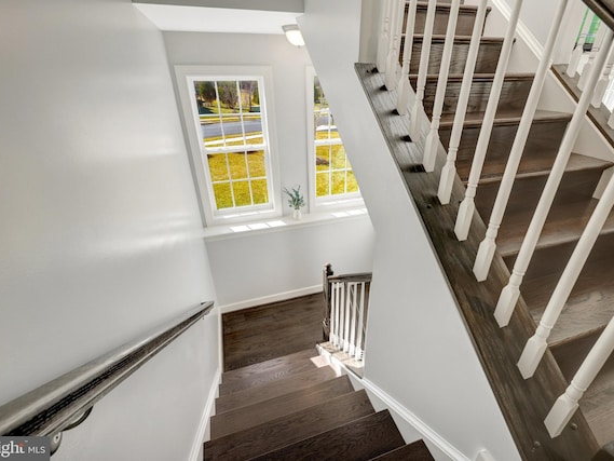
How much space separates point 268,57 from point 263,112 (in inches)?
20.2

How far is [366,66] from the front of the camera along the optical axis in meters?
1.19

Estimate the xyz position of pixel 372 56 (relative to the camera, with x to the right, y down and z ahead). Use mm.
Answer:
(266, -697, 1196)

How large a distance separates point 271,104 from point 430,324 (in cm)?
277

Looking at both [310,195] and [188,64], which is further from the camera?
[310,195]

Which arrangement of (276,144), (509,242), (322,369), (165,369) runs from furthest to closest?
1. (276,144)
2. (322,369)
3. (165,369)
4. (509,242)

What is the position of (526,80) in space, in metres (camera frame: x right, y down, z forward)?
(1.11, -0.76, 1.48)

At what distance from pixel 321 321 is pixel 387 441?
7.19ft

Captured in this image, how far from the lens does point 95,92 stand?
1117 millimetres

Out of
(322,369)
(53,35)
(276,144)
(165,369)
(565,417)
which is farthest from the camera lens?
(276,144)

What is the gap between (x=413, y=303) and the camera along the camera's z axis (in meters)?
1.12

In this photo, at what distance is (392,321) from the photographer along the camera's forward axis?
1.33 m

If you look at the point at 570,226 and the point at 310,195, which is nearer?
the point at 570,226

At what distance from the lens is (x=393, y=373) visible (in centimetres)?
142

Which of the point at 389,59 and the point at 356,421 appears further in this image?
the point at 356,421

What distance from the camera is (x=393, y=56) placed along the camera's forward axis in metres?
1.09

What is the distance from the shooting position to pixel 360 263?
4091mm

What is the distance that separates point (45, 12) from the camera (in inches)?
33.7

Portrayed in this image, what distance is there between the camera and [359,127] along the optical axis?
1.27 meters

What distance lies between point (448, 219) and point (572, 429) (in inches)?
24.4

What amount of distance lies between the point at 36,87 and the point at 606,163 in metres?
2.06

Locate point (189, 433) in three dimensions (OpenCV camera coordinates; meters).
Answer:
(-0.62, 1.08, 1.63)

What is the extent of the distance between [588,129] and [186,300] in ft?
8.06
